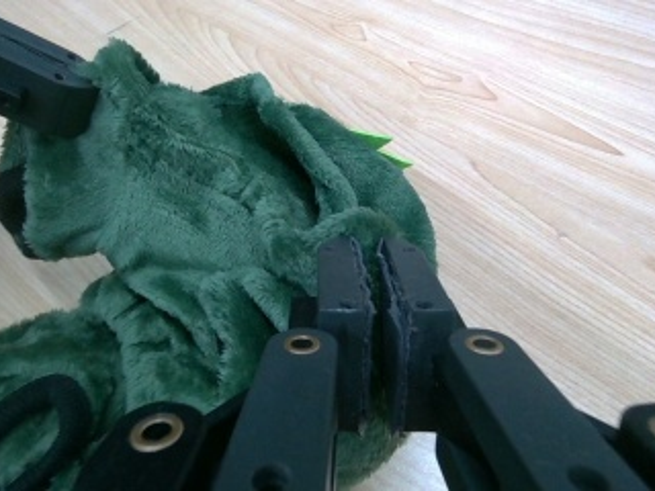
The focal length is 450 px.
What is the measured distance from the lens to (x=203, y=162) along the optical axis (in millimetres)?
138

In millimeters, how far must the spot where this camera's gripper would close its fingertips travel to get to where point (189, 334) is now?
68

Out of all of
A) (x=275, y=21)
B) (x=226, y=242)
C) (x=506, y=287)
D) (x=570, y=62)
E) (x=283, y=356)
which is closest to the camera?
(x=283, y=356)

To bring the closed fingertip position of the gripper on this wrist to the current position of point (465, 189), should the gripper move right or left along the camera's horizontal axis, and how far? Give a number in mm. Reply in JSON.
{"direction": "right", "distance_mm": 61}

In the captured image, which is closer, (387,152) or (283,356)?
(283,356)

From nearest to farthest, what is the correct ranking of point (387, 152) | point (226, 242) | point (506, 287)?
point (226, 242) < point (506, 287) < point (387, 152)

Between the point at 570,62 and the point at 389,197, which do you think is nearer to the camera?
the point at 389,197

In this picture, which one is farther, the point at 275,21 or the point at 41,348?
the point at 275,21

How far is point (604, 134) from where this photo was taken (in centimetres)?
23.3

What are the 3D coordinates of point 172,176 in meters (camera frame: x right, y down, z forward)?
(-0.049, -0.022, 0.140)

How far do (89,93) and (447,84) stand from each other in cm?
20.3

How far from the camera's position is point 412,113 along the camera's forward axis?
0.841ft

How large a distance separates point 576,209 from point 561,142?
0.045m

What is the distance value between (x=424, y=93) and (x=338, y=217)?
0.179 meters

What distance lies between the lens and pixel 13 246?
0.233m

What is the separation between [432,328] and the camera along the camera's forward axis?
77 millimetres

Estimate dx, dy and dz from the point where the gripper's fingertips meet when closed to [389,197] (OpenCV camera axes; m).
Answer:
(0.011, -0.022, 0.029)

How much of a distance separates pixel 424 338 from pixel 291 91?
0.234m

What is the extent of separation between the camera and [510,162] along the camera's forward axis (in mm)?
230

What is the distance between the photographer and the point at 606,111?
0.794ft

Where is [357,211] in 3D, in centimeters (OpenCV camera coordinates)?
(0.8, -0.9, 11.8)

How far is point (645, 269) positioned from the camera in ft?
0.624

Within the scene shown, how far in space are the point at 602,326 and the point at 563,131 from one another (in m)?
0.111

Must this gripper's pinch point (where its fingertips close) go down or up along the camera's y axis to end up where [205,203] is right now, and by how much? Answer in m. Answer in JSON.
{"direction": "up", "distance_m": 0.020}

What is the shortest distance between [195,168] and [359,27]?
22.2 centimetres

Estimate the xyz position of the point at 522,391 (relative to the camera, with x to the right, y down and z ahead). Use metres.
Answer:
(0.026, 0.020, 0.059)

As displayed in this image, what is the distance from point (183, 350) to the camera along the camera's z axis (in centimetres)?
14.4
